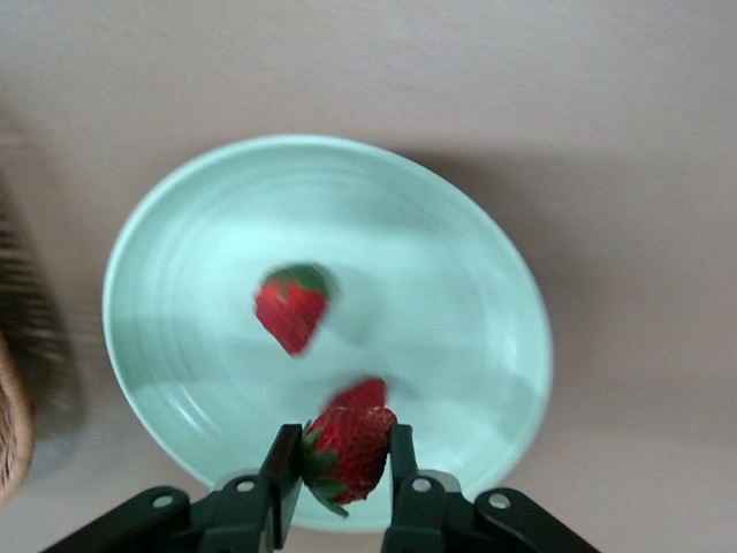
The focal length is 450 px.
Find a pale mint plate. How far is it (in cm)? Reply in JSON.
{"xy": [435, 311], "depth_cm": 20.2}
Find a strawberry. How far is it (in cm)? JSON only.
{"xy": [293, 296], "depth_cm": 17.9}
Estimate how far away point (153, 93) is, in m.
0.184
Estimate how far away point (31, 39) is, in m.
0.182
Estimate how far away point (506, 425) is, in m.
0.203
